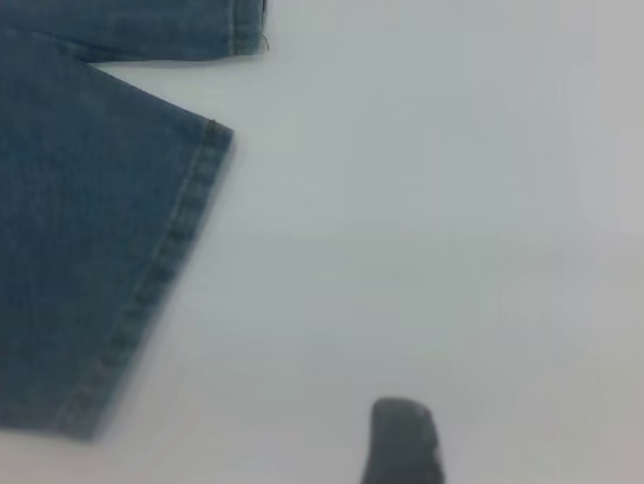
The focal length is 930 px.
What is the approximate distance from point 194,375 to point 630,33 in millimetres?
319

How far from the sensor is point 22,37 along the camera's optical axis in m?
0.53

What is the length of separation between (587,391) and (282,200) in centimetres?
17.4

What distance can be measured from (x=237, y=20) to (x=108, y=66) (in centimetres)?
8.0

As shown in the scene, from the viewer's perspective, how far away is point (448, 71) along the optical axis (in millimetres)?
528

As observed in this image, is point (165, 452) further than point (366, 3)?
No

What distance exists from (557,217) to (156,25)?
25.3 centimetres

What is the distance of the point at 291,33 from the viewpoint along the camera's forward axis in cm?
54.3

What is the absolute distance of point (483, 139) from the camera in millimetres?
503

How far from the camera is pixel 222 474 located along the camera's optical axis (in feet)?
1.34

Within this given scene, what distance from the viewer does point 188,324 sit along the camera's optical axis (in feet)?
1.46

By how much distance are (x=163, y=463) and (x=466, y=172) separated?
0.21 meters

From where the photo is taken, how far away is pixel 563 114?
0.51 m

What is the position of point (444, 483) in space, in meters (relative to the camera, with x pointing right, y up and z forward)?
(0.053, -0.104, 0.408)

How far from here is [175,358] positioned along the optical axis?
1.432ft

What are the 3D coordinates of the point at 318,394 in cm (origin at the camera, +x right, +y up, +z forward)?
(-0.1, -6.9, 42.8)

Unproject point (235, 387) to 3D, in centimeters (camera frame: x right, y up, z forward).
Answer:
(-3.9, -6.7, 42.9)

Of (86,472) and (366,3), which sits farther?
(366,3)

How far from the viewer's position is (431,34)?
0.54 metres

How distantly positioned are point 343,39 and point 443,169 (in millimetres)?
107
